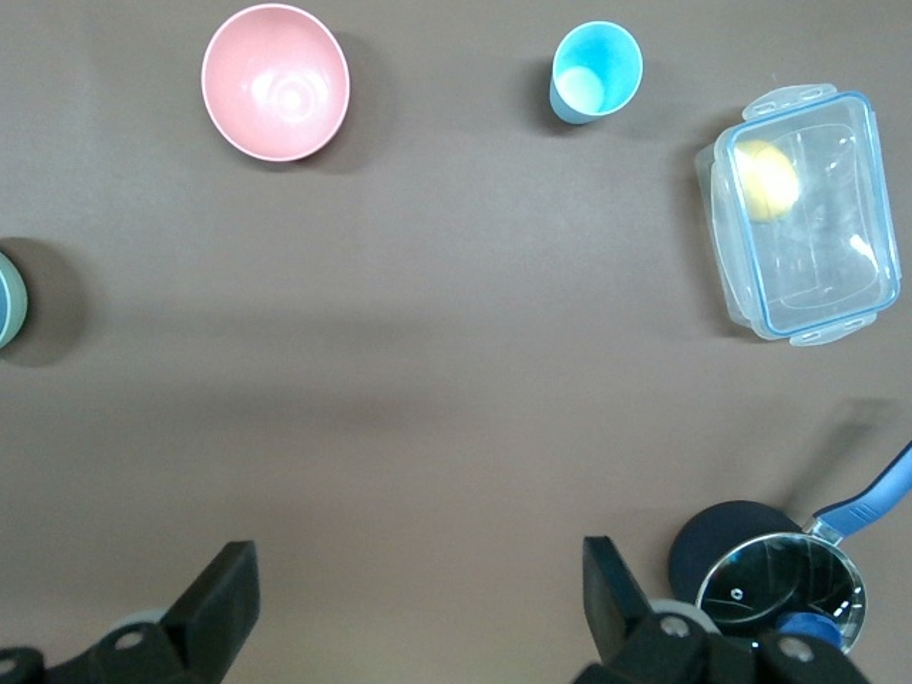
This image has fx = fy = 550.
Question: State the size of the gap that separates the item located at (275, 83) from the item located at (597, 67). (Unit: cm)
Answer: 18.7 centimeters

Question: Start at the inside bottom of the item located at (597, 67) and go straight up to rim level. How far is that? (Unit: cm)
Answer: 4.4 centimeters

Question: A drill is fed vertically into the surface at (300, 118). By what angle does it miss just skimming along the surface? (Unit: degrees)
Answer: 84°

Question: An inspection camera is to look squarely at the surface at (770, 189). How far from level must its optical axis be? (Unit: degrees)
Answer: 87°

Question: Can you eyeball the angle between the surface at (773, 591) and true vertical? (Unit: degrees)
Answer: 89°

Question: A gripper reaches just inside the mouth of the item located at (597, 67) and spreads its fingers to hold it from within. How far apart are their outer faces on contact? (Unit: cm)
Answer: 7.3 centimeters

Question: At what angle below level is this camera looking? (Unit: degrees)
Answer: 80°

